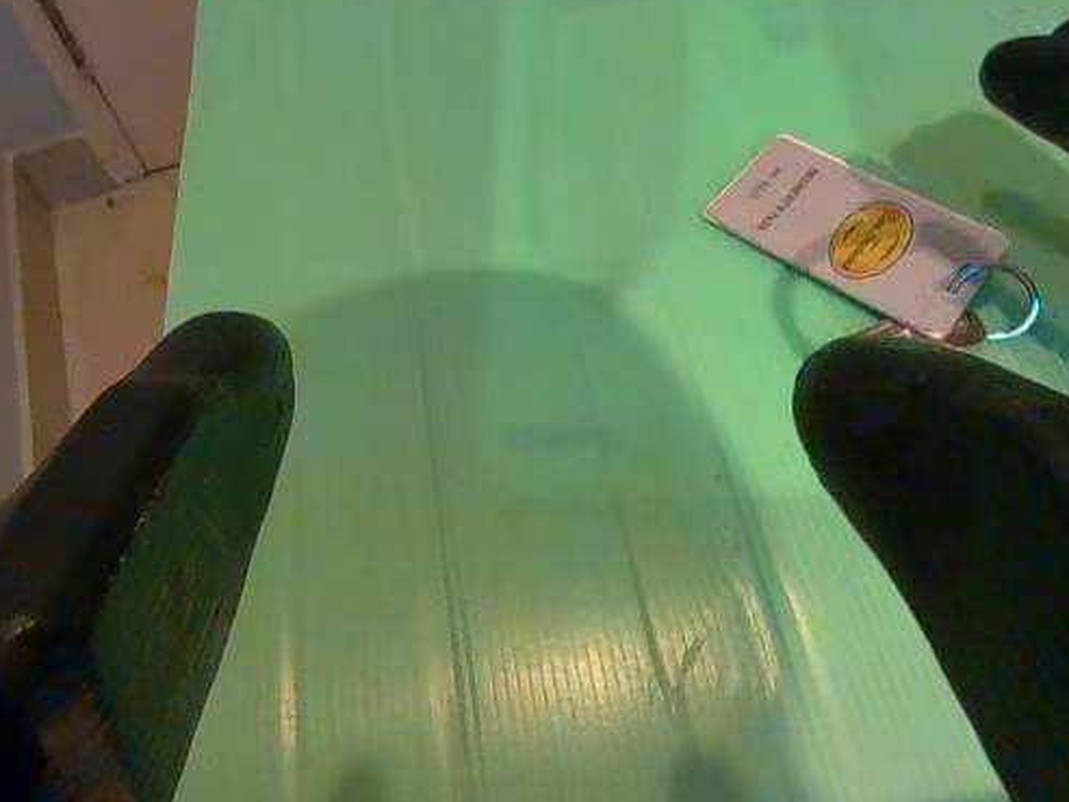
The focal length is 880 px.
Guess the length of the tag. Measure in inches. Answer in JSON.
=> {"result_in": 3}
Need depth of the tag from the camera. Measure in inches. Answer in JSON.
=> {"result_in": 11}
